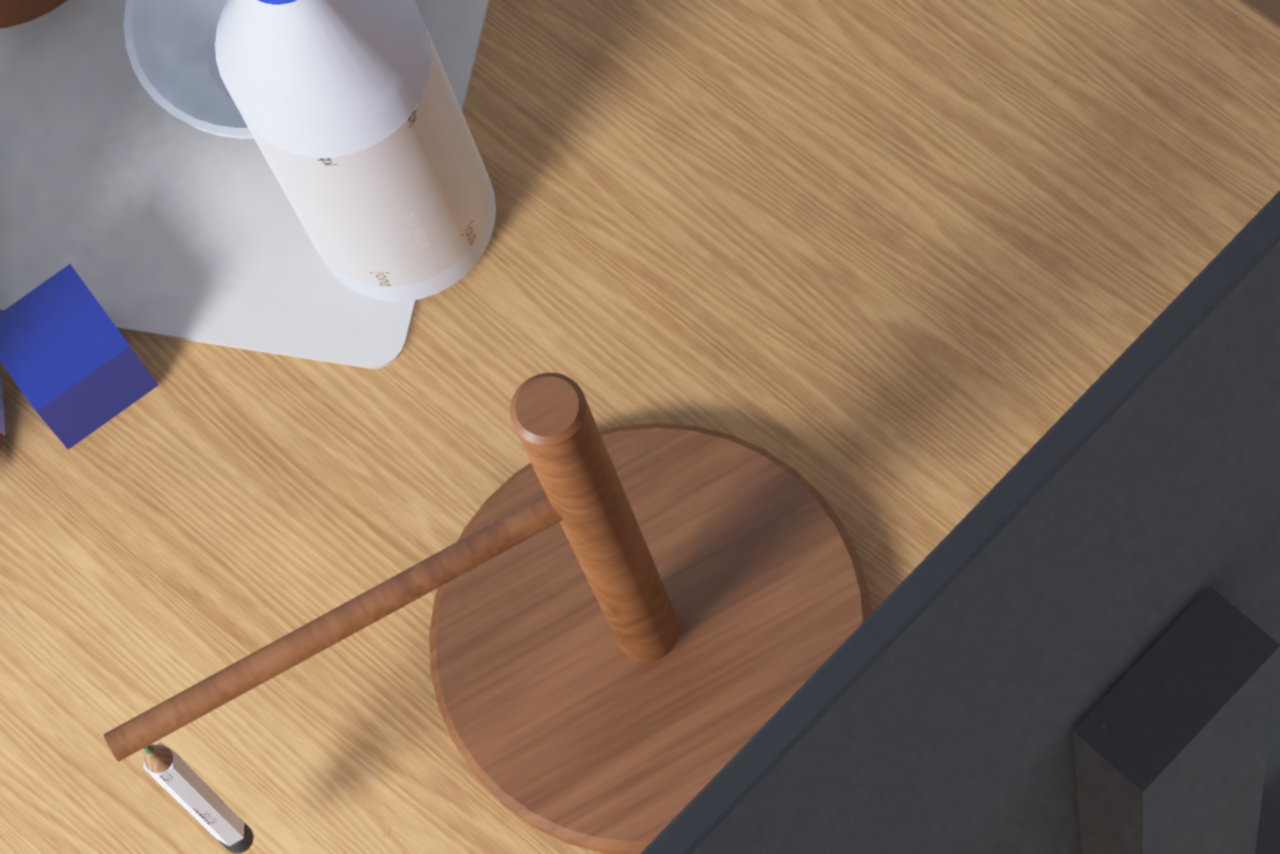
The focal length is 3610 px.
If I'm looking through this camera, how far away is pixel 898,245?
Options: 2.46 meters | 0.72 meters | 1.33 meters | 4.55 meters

1.33 meters

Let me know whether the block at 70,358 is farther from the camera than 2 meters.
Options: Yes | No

No

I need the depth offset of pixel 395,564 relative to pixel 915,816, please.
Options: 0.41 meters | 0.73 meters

0.41 meters

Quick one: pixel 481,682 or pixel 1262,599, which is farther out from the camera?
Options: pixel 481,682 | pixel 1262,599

pixel 481,682

